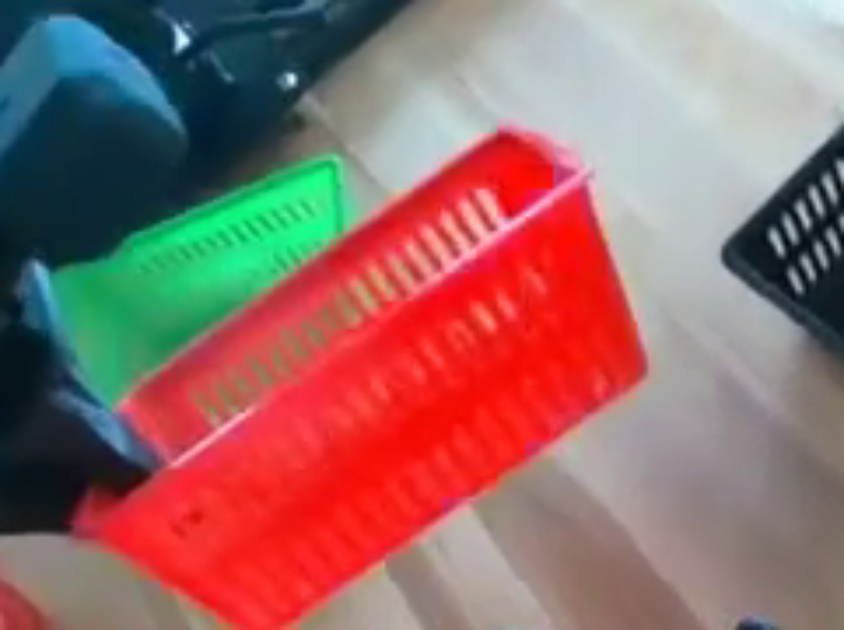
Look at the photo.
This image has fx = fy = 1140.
Operator: For a 100 mm opening, is the red basket @ (439, 344) narrow enough?
Robot: yes
Operator: Which one is deeper in the image, the red basket @ (439, 344) or the green basket @ (141, 295)?
Robot: the green basket
Operator: Please give distance of the red basket @ (439, 344) from the green basket @ (141, 295). [millimeters]
Robot: 304 mm
Operator: What's your best estimate of how long the red basket @ (439, 344) is (millimeters)?
Robot: 139 mm
